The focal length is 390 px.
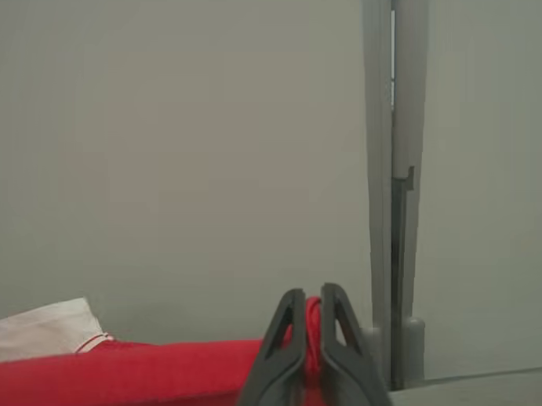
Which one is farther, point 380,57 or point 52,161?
point 52,161

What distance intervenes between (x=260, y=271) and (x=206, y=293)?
0.301ft

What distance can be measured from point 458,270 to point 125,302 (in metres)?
0.50

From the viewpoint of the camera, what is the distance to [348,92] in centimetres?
46.0

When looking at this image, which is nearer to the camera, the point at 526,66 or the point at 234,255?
the point at 526,66

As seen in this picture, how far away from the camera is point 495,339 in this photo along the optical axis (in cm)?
57.4

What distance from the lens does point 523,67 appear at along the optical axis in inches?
16.92

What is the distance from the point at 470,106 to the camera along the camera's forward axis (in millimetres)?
453

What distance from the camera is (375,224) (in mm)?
513

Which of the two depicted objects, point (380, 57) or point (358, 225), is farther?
point (358, 225)

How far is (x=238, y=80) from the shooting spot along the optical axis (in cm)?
46.7

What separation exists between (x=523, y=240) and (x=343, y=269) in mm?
254

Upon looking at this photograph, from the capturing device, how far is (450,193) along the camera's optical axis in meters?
0.49

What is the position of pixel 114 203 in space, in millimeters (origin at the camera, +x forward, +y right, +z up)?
(537, -204, -3)

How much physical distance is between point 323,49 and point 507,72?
0.681 ft

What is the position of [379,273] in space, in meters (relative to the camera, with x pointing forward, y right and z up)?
(0.531, 0.153, -0.100)

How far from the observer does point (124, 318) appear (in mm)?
610

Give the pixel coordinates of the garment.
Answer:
(43,405)
